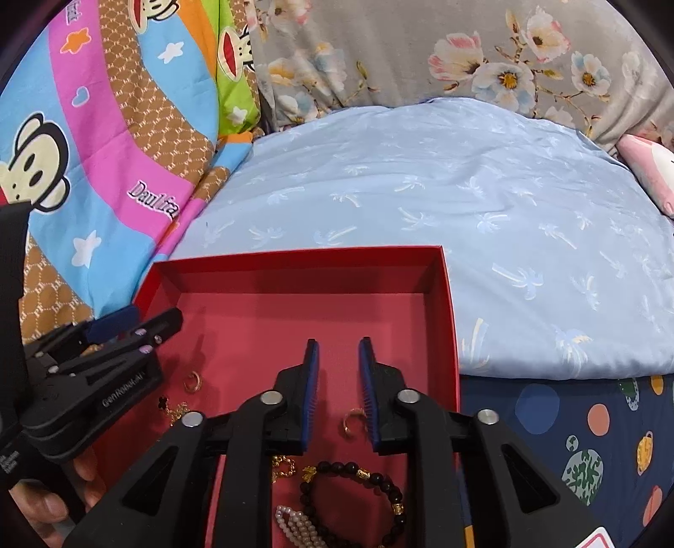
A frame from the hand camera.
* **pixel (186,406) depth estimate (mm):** 162
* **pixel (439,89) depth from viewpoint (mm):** 612
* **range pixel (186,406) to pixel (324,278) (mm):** 149
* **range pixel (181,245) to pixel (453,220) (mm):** 338
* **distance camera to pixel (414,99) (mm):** 671
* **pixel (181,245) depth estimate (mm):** 302
